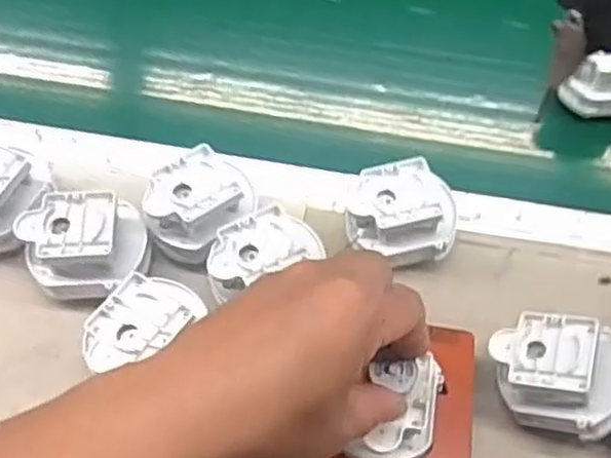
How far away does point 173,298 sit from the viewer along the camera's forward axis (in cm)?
41.1

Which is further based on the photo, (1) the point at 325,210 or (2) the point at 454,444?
(1) the point at 325,210

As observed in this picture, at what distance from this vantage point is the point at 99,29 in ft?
2.871

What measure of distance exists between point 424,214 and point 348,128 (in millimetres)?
130

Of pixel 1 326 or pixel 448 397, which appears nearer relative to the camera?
pixel 448 397

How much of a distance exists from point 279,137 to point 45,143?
16.7 cm

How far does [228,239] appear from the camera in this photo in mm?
426

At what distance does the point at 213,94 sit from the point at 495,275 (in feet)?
0.808

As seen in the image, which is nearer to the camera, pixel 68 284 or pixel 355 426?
pixel 355 426

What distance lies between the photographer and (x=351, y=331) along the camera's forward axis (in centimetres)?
28.3

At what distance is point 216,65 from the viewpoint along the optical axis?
57.3cm

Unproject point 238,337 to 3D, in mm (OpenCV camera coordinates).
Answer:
(-26, 42, 285)

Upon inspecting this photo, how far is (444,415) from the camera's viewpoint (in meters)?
0.396

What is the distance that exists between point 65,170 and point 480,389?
1.017 feet

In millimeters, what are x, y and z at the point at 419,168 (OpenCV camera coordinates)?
(71, -37, 453)

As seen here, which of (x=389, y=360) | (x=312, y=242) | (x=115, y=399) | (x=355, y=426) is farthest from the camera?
(x=312, y=242)

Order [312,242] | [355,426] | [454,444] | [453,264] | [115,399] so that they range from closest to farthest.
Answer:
[115,399]
[355,426]
[454,444]
[312,242]
[453,264]

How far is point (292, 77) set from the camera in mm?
573

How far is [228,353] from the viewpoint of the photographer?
0.909 feet

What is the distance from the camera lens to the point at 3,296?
46.0 cm

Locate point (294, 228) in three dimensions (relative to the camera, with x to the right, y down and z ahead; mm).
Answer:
(-7, 0, 433)

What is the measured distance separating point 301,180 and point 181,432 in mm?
274

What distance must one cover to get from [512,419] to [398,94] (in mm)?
260
